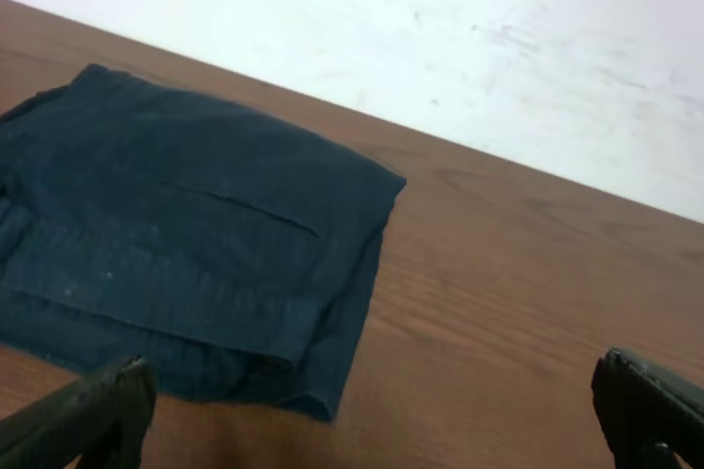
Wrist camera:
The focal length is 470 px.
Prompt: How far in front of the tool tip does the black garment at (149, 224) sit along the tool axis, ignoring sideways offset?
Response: 169 millimeters.

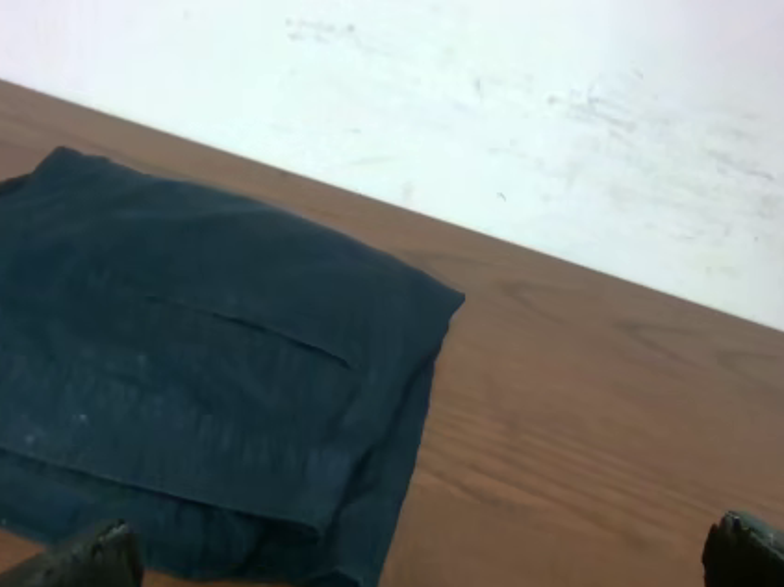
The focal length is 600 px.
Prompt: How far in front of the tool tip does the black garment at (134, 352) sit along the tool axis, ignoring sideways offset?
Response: 169 millimeters.

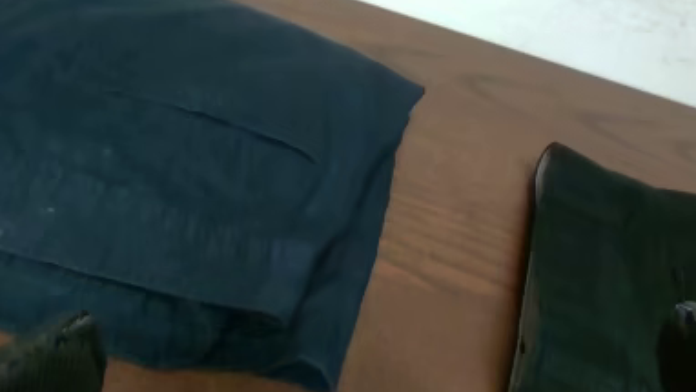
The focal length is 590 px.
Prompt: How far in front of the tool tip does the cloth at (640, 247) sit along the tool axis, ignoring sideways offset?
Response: 222 millimeters.

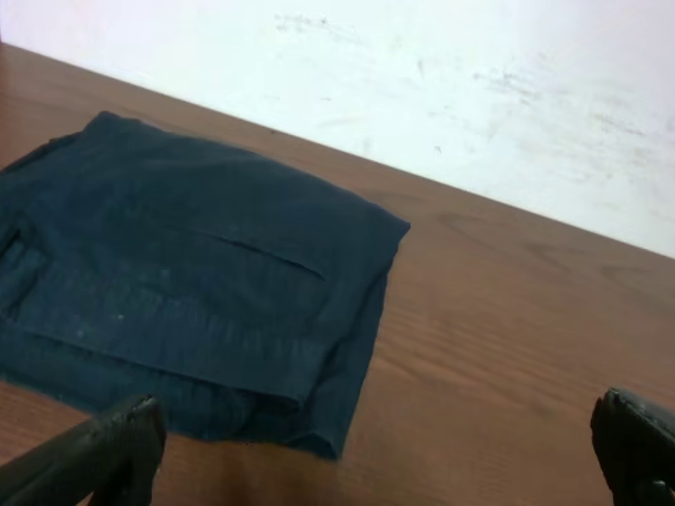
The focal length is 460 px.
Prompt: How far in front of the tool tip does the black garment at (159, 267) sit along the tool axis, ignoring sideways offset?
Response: 169 millimeters.

